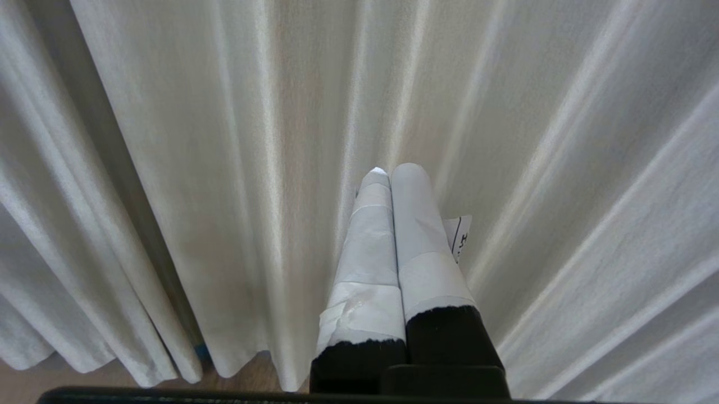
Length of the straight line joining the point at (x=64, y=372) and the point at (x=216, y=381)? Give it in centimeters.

It comes to 38.2 cm.

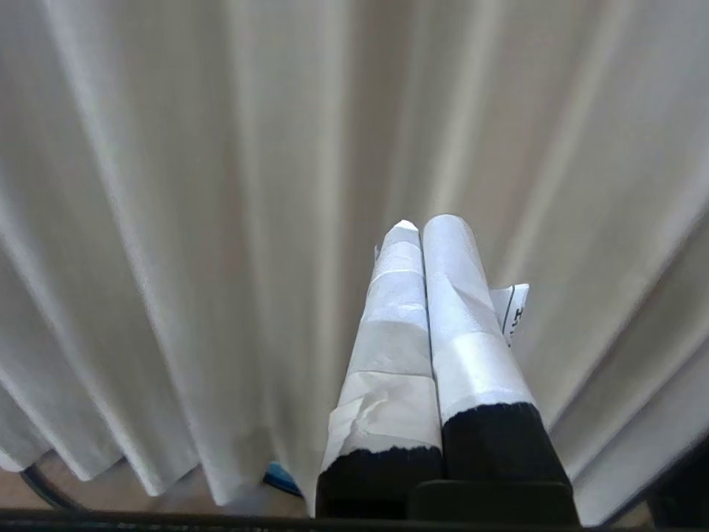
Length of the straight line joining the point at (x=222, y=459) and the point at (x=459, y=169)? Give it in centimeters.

It comes to 74.7 cm.

